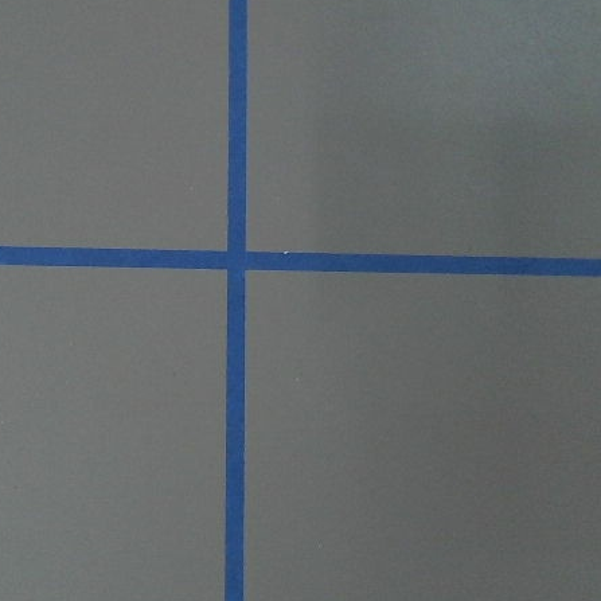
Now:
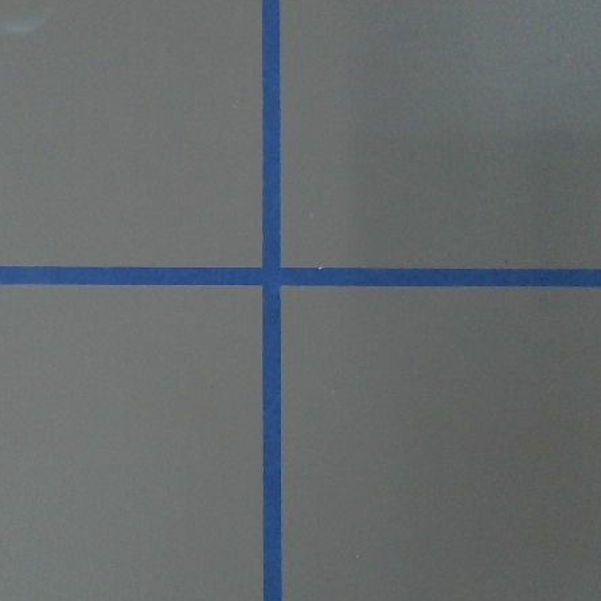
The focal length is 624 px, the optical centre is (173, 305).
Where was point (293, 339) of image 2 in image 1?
[257, 325]
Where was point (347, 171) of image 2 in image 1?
[314, 154]
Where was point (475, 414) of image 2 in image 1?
[436, 401]
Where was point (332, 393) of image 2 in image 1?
[296, 379]
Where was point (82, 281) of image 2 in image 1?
[40, 263]
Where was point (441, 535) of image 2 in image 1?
[401, 522]
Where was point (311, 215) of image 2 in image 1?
[277, 198]
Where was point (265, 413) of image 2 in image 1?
[228, 400]
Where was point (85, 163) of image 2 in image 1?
[43, 138]
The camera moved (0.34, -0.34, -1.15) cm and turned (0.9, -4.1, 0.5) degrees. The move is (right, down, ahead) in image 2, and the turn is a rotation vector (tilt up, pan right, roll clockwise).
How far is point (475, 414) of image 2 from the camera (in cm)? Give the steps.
Same point in image 1: (436, 401)
Lens distortion: small
With the camera's turn undone = (436, 401) rotated by (-0.9, 4.1, -0.5) degrees = (492, 412)
Shift in x = 492 − 475 = 17 px
Pixels from centre = 492 − 173 = 319 px
Depth = (focal length × move right − pixels from centre × move ahead) ÷ shift = (624 × 0.34 − 319 × (-1.15)) ÷ 17 = (212.16 − (-366.85)) ÷ 17 = 579.01 ÷ 17 = 34.1 cm
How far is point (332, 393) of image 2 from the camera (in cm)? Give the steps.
Same point in image 1: (296, 379)
Lens distortion: small
With the camera's turn undone = (296, 379) rotated by (-0.9, 4.1, -0.5) degrees = (344, 389)
Shift in x = 344 − 332 = 12 px
Pixels from centre = 344 − 173 = 171 px
Depth = (focal length × move right − pixels from centre × move ahead) ÷ shift = (624 × 0.34 − 171 × (-1.15)) ÷ 12 = (212.16 − (-196.65)) ÷ 12 = 408.81 ÷ 12 = 34.1 cm
